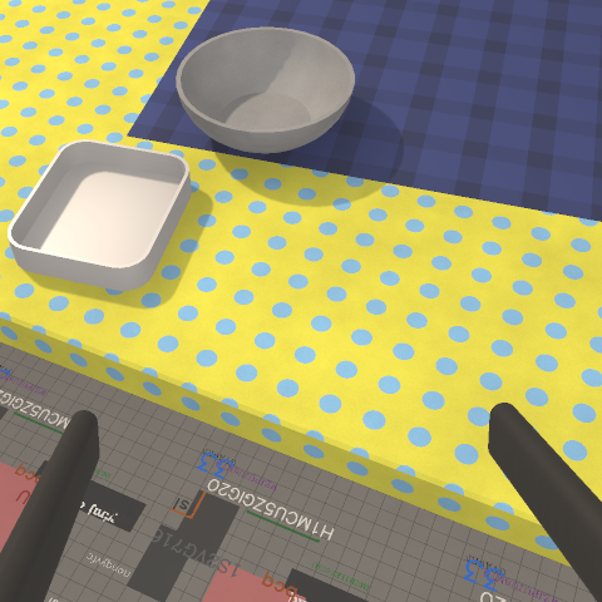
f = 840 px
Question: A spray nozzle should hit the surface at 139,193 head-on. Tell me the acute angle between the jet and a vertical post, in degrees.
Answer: 0 degrees.

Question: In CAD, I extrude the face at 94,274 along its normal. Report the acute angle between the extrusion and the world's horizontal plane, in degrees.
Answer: 0 degrees.

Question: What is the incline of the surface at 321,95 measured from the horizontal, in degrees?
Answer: 44 degrees.

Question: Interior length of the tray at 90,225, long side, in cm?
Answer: 9 cm.

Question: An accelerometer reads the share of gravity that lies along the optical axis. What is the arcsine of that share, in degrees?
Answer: 50 degrees.

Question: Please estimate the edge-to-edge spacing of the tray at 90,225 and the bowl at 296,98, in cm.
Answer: 2 cm.

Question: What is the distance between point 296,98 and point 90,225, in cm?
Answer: 17 cm.

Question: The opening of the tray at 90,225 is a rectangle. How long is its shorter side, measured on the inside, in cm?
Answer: 8 cm.

